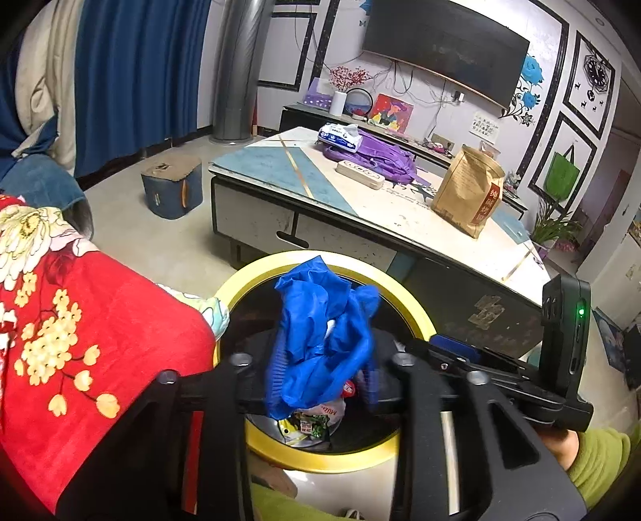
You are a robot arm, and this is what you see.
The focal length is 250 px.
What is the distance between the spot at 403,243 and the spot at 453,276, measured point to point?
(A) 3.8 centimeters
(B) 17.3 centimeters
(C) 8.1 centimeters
(B)
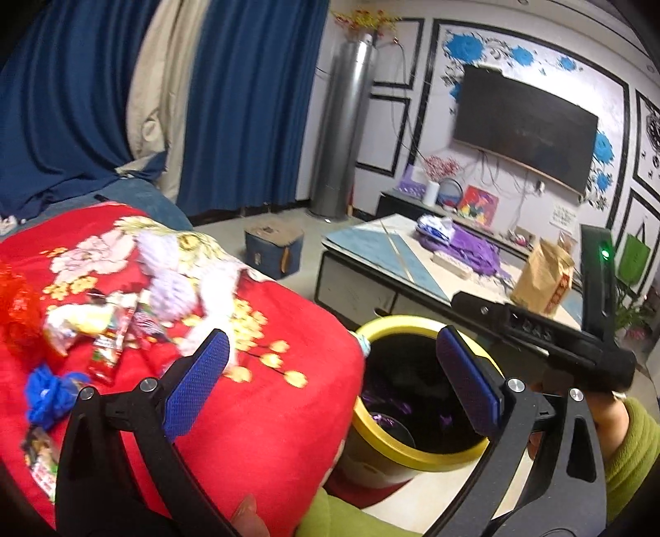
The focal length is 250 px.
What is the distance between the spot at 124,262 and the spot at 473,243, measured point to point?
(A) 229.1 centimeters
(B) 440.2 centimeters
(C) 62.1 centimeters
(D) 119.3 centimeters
(D)
